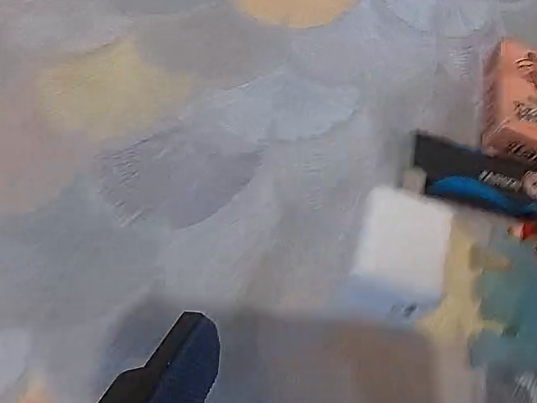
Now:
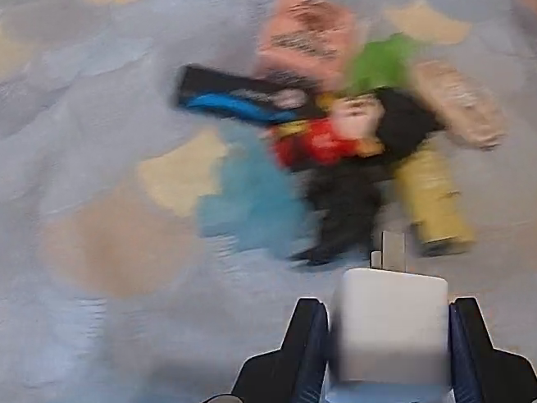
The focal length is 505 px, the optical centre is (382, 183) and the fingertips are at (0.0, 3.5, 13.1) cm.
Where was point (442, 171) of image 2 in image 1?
out of view
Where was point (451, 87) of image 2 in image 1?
out of view
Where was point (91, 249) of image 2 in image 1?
[349, 402]
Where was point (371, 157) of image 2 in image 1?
out of view
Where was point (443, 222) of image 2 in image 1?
out of view
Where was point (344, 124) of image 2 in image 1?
out of view
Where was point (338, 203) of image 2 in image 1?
out of view
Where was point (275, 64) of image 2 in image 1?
[517, 139]
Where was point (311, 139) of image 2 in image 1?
out of view
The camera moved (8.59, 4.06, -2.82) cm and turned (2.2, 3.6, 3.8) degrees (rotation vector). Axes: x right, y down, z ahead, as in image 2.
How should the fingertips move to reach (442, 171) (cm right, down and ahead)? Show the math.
Same point in image 1: out of view, so can't triangulate
Estimated depth ≈ 21.5 cm
Right of the camera = (x - centre x) * depth / focal length = (442 - 382) * 21.5 / 505 = 2.6 cm
Down from the camera = (y - centre y) * depth / focal length = (171 - 183) * 21.5 / 505 = -0.5 cm
Offset = (right, down, depth) - fingertips = (2.6, -0.5, 21.5) - (0.0, 3.5, 13.1) = (2.6, -4.0, 8.4) cm
Would the fingertips close on that exact spot? no
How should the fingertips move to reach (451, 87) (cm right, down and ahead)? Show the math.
Same point in image 1: out of view, so can't triangulate
Estimated depth ≈ 25.6 cm
Right of the camera ≈ 3.6 cm
Down from the camera ≈ -5.0 cm
Offset = (right, down, depth) - fingertips = (3.6, -5.0, 25.6) - (0.0, 3.5, 13.1) = (3.6, -8.5, 12.5) cm
Would the fingertips close on that exact spot? no
